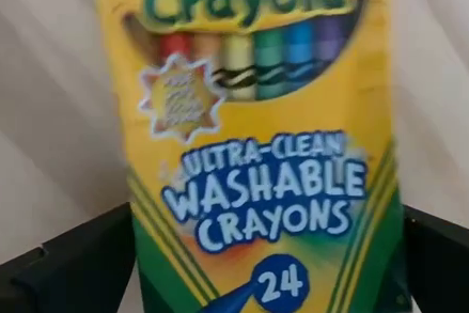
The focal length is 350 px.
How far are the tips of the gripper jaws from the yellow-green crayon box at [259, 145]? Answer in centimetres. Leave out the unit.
3.5
